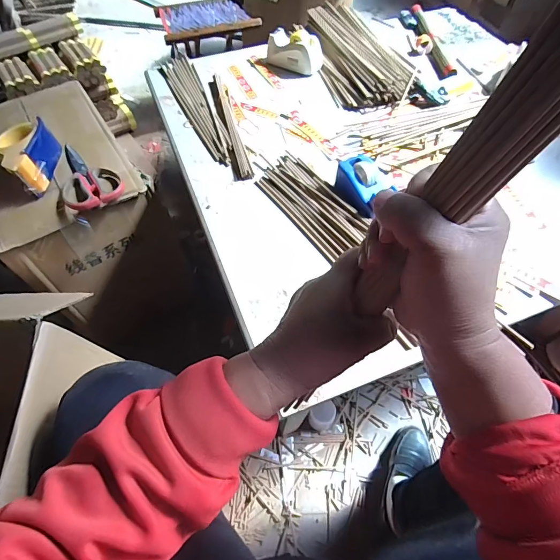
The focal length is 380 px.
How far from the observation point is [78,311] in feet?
2.49

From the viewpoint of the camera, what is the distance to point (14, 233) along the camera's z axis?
59.9 cm

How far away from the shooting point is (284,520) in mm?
716

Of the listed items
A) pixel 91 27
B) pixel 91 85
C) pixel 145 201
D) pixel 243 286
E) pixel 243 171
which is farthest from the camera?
pixel 91 27

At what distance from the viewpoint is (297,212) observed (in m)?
0.57

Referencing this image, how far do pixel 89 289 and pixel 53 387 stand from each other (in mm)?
318

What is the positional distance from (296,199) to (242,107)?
0.900ft

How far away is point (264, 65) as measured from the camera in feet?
2.69

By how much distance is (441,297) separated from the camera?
0.670ft

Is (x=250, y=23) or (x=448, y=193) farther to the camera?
(x=250, y=23)

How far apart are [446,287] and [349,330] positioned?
0.08 m

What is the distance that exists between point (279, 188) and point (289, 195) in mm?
24

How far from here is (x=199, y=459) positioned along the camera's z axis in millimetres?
236

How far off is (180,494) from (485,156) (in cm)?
25.3

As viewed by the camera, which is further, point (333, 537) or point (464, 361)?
point (333, 537)

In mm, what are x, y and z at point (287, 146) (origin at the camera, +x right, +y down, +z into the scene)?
(14, -234, 659)

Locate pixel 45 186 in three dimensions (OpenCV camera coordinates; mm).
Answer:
(-395, -158, 633)

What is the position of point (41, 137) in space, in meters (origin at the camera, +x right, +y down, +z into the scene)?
(-0.408, -0.243, 0.641)

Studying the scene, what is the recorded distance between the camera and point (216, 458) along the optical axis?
238mm

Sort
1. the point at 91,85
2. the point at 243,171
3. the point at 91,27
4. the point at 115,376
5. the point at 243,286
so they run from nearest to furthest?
the point at 115,376 → the point at 243,286 → the point at 243,171 → the point at 91,85 → the point at 91,27

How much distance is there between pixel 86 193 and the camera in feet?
2.05

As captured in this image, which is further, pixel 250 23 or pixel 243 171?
pixel 250 23

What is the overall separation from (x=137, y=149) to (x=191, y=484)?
1313 mm
